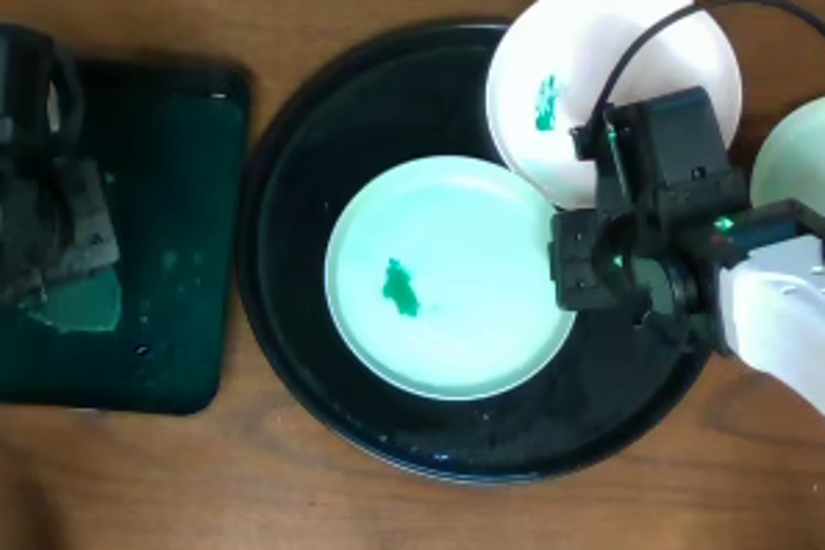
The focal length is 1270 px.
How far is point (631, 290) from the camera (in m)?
0.785
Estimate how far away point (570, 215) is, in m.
0.823
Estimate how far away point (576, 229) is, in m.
0.824
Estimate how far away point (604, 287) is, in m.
0.826
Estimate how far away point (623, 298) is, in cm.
82.8
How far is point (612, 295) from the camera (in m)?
0.827
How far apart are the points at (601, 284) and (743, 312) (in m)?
0.206
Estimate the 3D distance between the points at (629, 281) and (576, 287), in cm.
4.8
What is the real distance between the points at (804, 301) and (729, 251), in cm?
6.0
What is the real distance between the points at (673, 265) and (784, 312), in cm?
8.2
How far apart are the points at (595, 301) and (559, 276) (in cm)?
3.0
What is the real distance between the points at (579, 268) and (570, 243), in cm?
1.7
